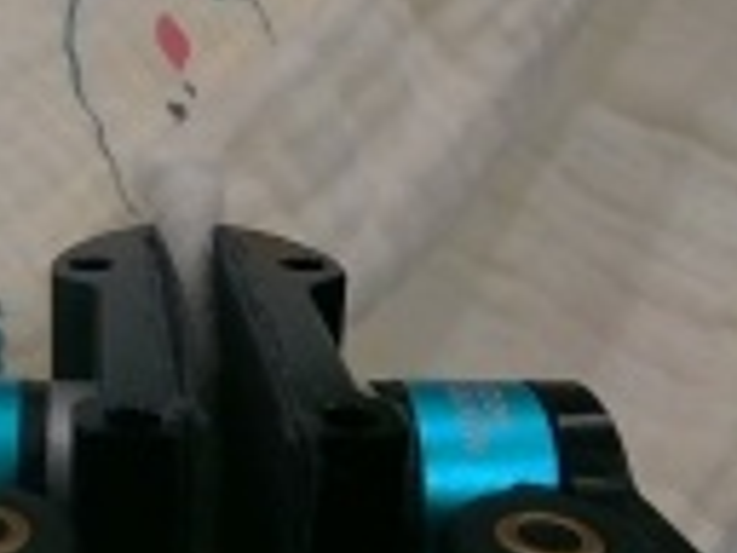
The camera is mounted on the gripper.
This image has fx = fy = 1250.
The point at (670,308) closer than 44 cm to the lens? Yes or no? Yes.
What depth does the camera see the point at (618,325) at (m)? About 0.195 m.
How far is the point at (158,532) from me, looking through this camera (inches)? About 3.1 in.
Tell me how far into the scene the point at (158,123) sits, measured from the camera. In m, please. About 0.183 m.
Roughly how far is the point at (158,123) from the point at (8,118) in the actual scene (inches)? About 0.9 in.
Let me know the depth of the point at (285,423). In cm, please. About 8.2 cm.
